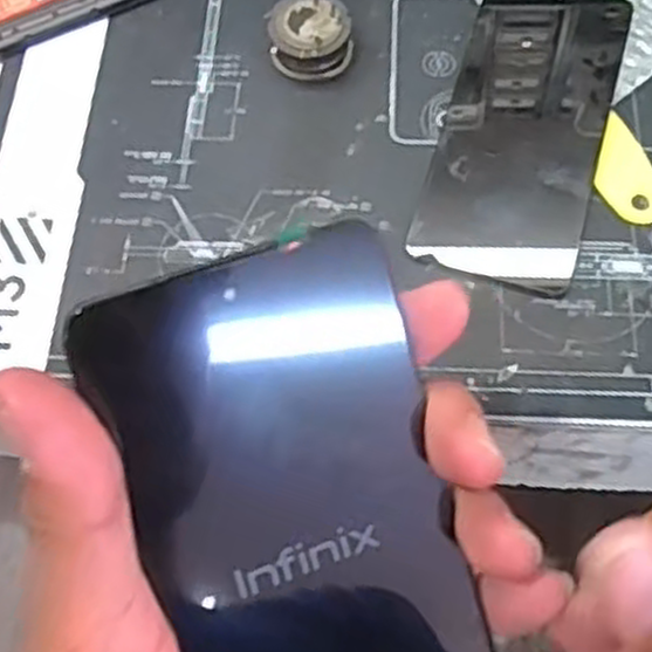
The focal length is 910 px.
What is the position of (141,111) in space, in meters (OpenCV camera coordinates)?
(-0.089, -0.103, 0.432)

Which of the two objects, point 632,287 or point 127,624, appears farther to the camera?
point 632,287

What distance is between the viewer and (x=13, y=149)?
430 millimetres

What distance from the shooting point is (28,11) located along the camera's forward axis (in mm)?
450

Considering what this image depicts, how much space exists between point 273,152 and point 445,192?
0.082 m

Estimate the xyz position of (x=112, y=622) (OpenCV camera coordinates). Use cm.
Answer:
(-4.2, 5.8, 19.1)

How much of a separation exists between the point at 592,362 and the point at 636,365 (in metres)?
0.018

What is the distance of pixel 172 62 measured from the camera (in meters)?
0.442

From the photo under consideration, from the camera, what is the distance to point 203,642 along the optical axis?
52.2 centimetres

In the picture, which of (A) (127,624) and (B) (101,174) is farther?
(B) (101,174)

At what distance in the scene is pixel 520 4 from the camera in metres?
0.435

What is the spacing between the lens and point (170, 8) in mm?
454

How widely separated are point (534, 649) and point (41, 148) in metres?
0.312

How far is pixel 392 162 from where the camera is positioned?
41.3 centimetres

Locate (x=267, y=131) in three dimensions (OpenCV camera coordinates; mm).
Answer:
(-28, -92, 424)

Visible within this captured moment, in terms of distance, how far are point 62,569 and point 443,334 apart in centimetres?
9.7

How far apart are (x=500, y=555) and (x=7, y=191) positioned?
0.301 meters

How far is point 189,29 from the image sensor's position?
1.474 ft

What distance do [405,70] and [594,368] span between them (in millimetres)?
169

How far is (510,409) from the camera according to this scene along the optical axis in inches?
14.47
